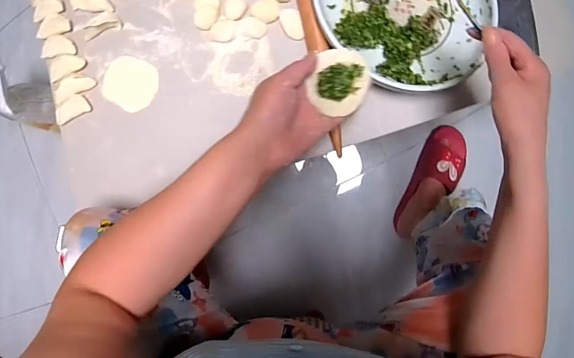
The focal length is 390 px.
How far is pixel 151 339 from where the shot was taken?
41.4 cm

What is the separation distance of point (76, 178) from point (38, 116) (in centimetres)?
28.7

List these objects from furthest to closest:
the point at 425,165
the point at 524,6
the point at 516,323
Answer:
the point at 425,165 > the point at 524,6 > the point at 516,323

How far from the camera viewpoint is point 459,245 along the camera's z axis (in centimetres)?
53.6

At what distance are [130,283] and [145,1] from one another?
395 millimetres

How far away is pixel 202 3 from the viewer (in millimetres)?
476

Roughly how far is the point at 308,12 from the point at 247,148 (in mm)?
228

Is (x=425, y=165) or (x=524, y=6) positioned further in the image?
(x=425, y=165)

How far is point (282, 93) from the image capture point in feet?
1.130

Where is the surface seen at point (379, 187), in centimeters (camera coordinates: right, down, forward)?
(20.3, 2.0, 84.2)

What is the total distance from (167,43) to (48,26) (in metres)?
0.203

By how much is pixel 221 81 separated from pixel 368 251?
0.524m

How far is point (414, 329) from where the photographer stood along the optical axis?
44.3 centimetres

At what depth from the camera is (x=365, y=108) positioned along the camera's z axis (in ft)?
1.547

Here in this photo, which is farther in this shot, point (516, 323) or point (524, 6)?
point (524, 6)

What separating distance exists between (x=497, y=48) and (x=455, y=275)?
10.74 inches

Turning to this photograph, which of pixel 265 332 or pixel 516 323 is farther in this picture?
pixel 265 332

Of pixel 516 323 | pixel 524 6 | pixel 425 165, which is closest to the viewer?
pixel 516 323

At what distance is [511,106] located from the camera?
28.7cm

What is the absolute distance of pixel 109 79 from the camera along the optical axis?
0.500 m

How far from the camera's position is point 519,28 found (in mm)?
456

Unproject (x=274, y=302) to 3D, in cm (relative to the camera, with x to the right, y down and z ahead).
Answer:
(-2.0, 28.0, 85.7)

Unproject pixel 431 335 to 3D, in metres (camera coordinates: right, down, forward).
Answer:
(0.181, 0.188, 0.422)
